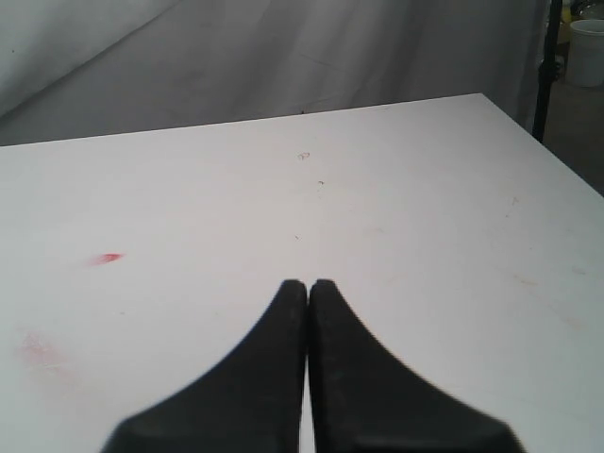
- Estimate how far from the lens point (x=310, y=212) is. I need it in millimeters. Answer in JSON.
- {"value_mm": 472}
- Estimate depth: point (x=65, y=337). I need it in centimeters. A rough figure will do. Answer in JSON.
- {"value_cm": 36}
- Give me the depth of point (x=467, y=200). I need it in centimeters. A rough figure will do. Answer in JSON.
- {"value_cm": 47}
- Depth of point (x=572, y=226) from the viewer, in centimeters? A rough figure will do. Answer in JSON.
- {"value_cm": 42}
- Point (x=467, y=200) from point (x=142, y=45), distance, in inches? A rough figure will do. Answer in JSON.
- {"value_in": 27}
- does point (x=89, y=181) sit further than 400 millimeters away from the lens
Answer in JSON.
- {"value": true}
